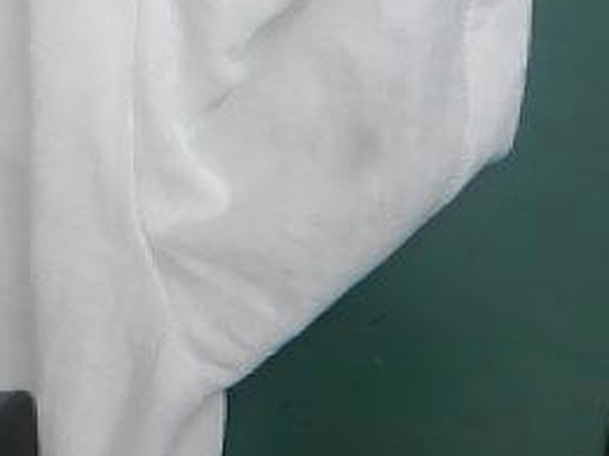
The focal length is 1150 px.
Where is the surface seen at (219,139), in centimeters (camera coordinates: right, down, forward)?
(-2.1, -2.2, 27.8)

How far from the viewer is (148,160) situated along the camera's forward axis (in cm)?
27.4

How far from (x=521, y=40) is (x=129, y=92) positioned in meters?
0.098

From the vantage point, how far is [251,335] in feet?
0.877

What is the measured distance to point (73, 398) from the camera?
10.46 inches

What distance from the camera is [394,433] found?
0.949ft

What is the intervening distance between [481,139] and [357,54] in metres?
0.039

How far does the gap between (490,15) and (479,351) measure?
84 mm

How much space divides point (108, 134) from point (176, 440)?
73 millimetres

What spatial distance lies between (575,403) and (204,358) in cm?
9.4

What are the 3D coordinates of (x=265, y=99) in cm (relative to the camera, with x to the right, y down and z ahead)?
(-0.9, -3.1, 27.5)

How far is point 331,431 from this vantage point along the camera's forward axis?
0.289 metres

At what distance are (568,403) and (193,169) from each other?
0.109 meters

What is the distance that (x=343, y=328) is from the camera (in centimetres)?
28.9

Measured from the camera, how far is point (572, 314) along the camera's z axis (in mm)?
290

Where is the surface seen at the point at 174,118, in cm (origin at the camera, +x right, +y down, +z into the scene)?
(-3.1, -2.7, 27.7)

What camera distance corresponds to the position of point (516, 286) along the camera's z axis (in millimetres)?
289

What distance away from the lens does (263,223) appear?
27.0 cm
